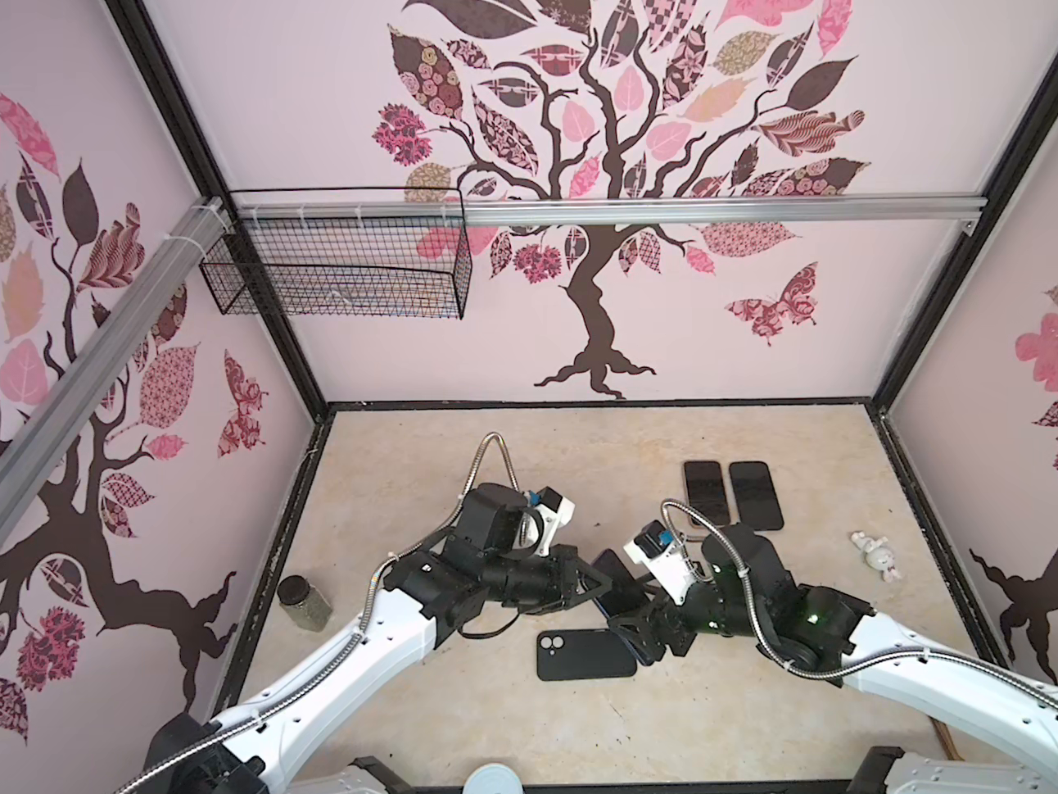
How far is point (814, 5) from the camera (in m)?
0.752
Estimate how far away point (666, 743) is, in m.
0.828
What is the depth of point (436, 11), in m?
0.749
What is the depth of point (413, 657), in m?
0.530
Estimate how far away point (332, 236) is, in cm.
94.9
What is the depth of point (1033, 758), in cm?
45.2
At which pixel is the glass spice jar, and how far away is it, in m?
(301, 601), 0.863 m
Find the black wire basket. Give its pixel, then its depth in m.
(287, 251), 0.967 m
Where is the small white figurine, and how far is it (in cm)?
(879, 556), 97.9 cm
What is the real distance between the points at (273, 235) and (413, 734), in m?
0.795
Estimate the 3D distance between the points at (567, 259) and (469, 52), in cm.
34.1
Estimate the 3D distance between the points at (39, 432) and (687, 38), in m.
0.884
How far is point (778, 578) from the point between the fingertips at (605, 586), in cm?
23.1
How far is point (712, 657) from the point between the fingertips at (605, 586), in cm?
26.7
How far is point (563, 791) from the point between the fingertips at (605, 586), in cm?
28.7
